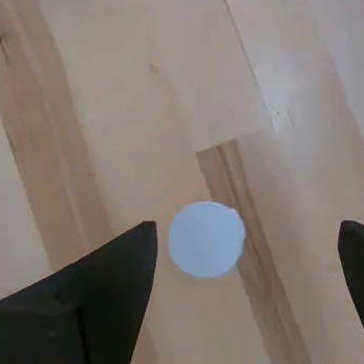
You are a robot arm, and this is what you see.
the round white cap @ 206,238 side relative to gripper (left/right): left
